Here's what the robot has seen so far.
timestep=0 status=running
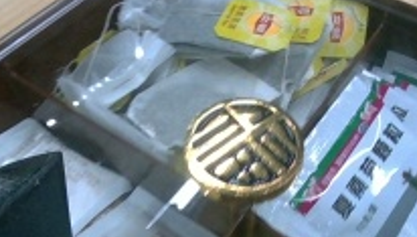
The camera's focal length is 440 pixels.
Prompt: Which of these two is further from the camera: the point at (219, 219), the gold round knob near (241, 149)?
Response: the point at (219, 219)

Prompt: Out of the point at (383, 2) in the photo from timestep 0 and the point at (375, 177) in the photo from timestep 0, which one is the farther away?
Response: the point at (383, 2) in the photo from timestep 0

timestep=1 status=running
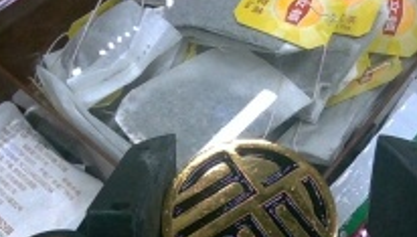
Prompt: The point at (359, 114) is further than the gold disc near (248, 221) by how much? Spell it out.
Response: eight centimetres

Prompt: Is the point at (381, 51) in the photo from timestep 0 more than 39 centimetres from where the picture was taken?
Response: no

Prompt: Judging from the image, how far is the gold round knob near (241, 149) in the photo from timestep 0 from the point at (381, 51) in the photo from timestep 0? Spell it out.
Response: thirteen centimetres

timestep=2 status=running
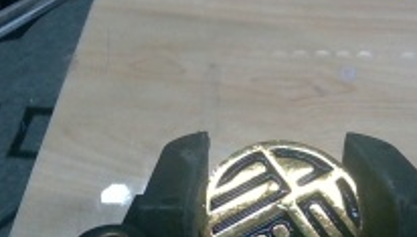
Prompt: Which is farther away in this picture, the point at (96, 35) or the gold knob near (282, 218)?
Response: the point at (96, 35)

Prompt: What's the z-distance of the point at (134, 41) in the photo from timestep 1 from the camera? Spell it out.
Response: fifteen centimetres

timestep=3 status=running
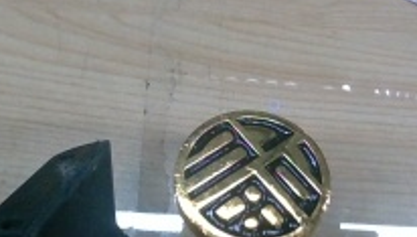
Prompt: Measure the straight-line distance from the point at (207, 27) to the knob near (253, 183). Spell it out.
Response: nine centimetres

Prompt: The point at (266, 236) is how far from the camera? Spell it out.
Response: eight centimetres

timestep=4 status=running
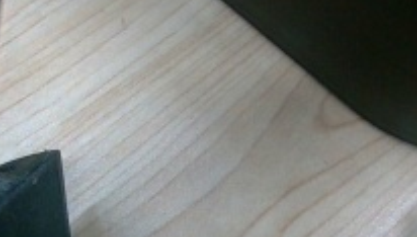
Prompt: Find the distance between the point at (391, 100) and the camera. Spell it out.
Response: ten centimetres

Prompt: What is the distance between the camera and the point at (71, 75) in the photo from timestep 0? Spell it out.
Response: twenty-two centimetres

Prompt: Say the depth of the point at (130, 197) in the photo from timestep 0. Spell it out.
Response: nineteen centimetres

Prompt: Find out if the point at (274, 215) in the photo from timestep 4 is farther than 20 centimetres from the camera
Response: no

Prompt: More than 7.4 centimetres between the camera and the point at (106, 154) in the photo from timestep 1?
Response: yes

